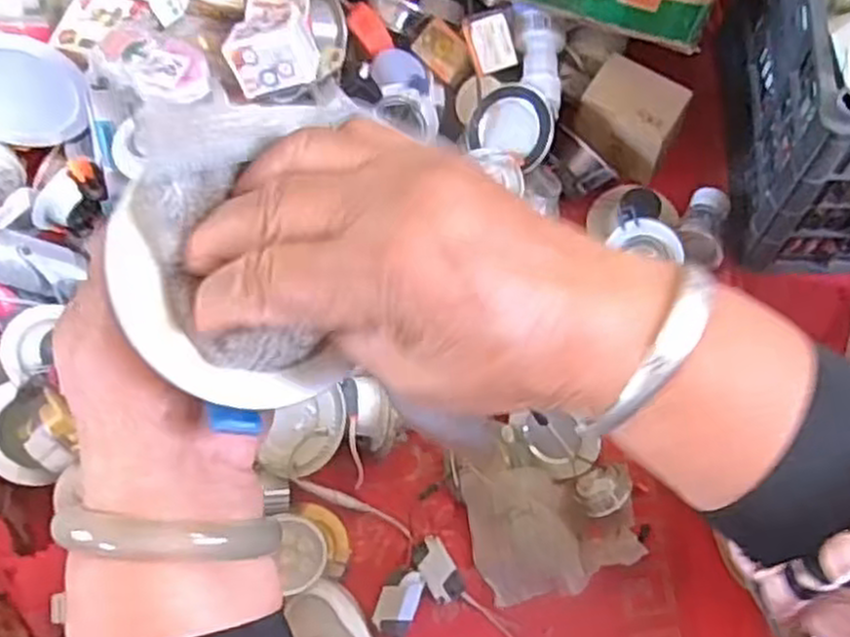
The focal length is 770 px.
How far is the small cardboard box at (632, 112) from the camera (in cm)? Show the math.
Endpoints: (674, 80), (622, 178)
True size ≈ 12.6 cm
Size in pixels = √((674 − 622)² + (178 − 80)²) = 111 px
Distance from the camera = focal length × true size ÷ size in pixels = 770 × 12.6 ÷ 111 = 87.4 cm
